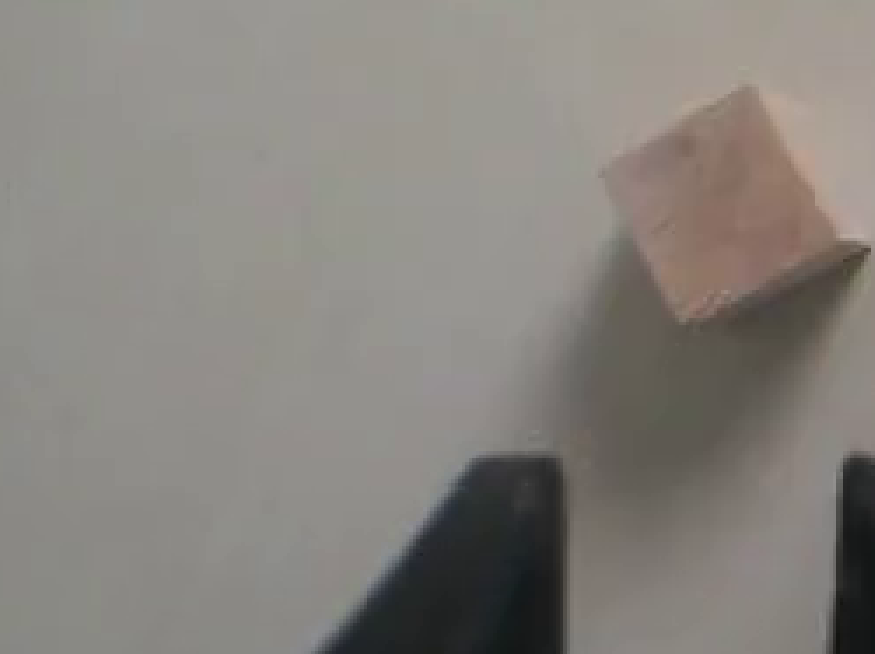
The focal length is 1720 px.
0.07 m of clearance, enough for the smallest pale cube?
yes

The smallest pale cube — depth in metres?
0.351 m

